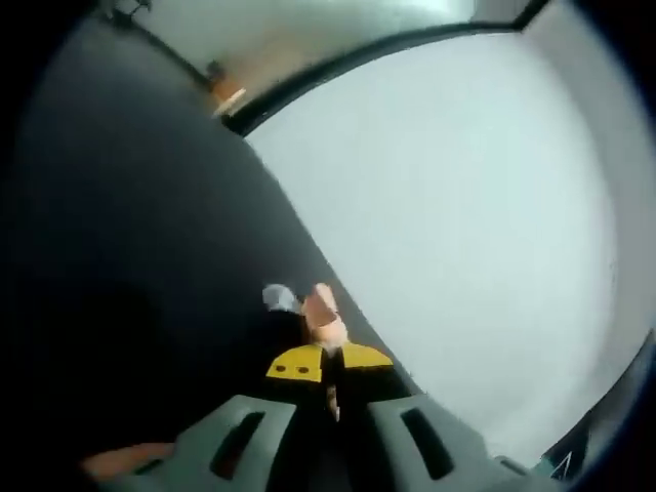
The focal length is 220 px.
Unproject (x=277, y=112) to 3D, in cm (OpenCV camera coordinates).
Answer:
(-16.3, -39.9, 54.0)

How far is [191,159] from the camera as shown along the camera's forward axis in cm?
19.7

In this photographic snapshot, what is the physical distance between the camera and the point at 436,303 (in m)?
0.581

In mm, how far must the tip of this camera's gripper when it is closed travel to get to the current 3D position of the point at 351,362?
36

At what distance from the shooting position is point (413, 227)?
0.557m

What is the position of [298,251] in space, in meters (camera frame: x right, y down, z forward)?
(-0.061, 0.008, 0.394)

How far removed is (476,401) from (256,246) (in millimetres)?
1072

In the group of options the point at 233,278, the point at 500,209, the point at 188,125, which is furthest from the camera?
the point at 500,209

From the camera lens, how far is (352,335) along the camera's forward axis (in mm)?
380

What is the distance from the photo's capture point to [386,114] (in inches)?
20.34

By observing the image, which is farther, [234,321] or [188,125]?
[188,125]

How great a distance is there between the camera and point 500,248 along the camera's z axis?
536mm

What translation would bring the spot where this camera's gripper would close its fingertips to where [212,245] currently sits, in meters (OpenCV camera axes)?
(-0.102, -0.052, 0.045)

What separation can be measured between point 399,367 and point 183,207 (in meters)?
0.645

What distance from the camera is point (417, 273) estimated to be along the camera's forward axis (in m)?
0.573

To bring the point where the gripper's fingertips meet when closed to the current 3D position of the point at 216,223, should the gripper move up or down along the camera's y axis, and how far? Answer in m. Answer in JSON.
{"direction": "up", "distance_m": 0.073}

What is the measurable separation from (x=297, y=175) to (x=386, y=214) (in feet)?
0.862

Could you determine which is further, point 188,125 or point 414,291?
point 414,291

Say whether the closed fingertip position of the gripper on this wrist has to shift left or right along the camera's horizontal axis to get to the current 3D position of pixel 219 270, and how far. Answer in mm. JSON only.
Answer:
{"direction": "left", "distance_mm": 90}

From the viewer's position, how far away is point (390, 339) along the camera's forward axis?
23.92 inches

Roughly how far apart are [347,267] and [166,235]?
499 millimetres

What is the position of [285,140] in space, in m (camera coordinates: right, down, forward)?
(-0.133, -0.301, 0.554)

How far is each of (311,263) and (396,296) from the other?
0.991 ft

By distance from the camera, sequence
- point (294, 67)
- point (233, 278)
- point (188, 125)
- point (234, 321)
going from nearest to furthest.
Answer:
point (234, 321) < point (233, 278) < point (188, 125) < point (294, 67)

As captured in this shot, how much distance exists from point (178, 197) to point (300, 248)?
0.911 feet

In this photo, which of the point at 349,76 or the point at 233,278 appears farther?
the point at 349,76

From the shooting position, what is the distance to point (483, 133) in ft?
1.603
